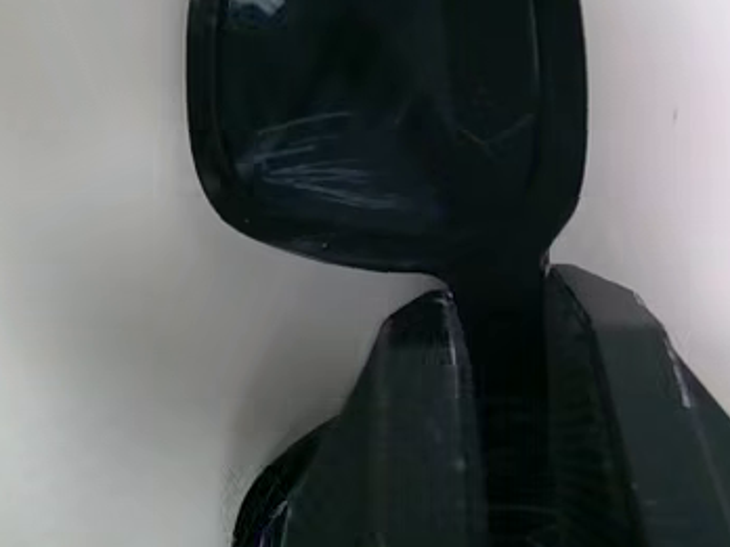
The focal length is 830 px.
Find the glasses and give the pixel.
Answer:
[389,95]

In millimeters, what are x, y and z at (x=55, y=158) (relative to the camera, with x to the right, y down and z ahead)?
(-39, -15, 106)

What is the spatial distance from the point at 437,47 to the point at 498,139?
1.3 centimetres

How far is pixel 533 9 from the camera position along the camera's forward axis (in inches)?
3.91

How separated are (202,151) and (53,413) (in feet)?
0.123

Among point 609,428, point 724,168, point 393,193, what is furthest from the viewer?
point 724,168

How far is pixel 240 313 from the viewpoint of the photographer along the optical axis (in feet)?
0.360

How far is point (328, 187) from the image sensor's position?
9.8 centimetres

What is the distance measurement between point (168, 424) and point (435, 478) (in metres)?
0.053

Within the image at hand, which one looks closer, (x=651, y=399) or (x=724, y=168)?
(x=651, y=399)

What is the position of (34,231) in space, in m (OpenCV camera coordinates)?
(-0.041, -0.005, 0.106)

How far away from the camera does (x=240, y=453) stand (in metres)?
0.108

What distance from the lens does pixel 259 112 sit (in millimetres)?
98

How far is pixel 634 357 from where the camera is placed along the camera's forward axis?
0.236 feet

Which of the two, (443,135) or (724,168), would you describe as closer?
(443,135)

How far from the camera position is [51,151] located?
10.6 centimetres

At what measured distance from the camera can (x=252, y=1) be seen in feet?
0.324

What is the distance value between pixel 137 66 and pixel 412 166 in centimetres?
4.0
